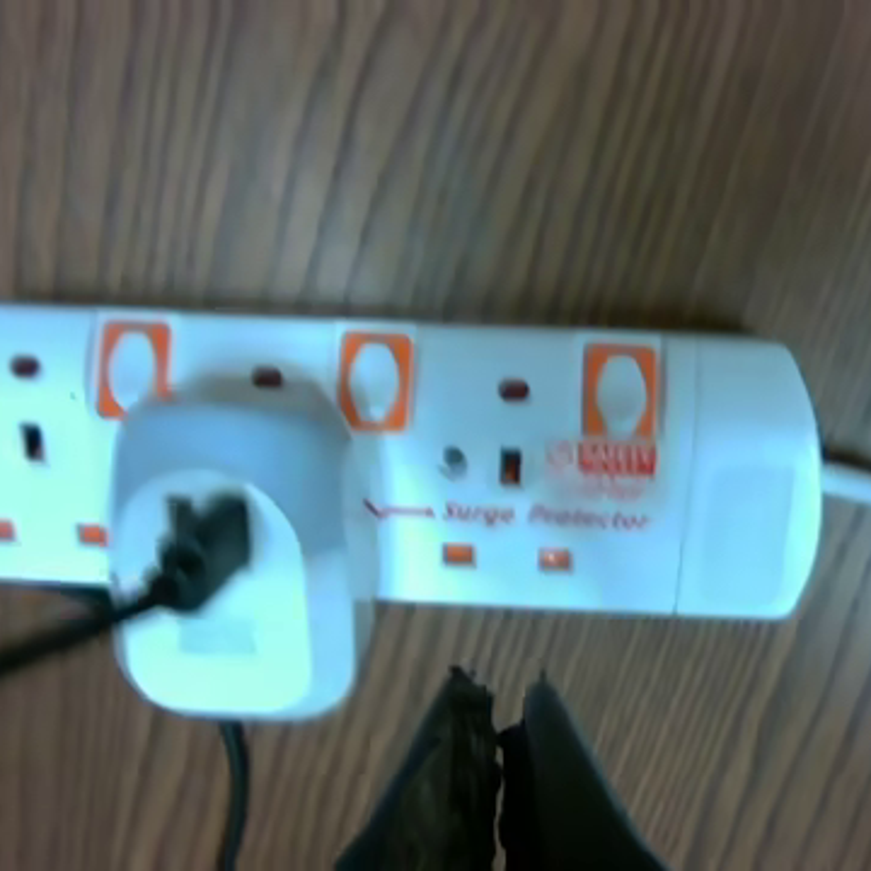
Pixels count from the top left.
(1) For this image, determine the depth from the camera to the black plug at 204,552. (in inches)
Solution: About 5.4 inches.
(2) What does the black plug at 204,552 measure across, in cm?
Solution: About 1.5 centimeters.
